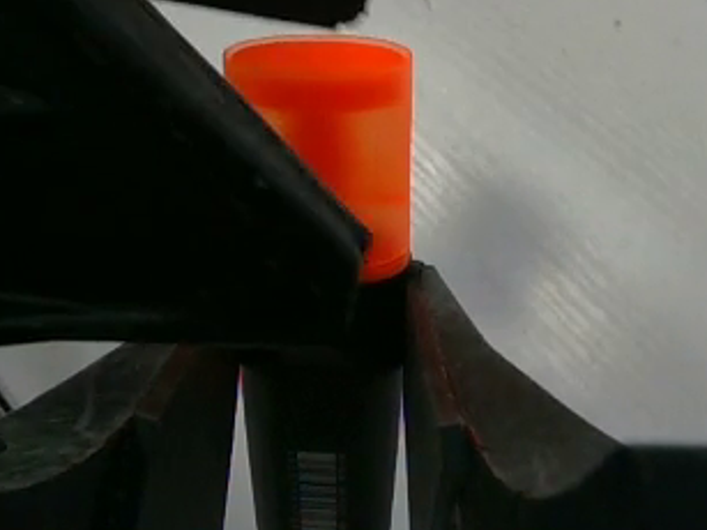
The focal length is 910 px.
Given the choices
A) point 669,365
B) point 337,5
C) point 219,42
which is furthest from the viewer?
point 219,42

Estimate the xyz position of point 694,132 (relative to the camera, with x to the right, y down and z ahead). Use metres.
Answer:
(0.125, -0.049, 0.328)

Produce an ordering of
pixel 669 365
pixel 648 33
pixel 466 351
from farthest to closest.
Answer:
pixel 648 33 > pixel 669 365 > pixel 466 351

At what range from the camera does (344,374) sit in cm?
13.8

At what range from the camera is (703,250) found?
32.0 centimetres

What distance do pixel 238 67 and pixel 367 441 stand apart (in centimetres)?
6.2

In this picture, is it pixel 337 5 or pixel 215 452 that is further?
pixel 337 5

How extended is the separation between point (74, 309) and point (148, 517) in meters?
0.021

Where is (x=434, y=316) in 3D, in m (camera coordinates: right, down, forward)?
(0.010, 0.006, 0.117)

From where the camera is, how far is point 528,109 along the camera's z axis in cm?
34.6

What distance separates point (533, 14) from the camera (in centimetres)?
35.3

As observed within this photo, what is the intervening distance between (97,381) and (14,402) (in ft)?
1.027

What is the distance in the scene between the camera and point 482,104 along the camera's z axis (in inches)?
13.83

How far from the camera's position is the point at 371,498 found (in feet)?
0.513

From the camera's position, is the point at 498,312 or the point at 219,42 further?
the point at 219,42

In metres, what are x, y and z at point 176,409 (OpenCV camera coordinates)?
(-0.018, 0.014, 0.093)

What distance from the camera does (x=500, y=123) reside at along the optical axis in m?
0.348

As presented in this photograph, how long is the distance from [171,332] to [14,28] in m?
0.034

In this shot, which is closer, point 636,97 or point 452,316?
point 452,316

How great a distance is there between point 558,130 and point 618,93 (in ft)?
0.087

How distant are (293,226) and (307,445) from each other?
7.2cm

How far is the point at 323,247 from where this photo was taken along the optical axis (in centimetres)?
8.6

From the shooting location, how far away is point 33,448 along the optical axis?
0.078m
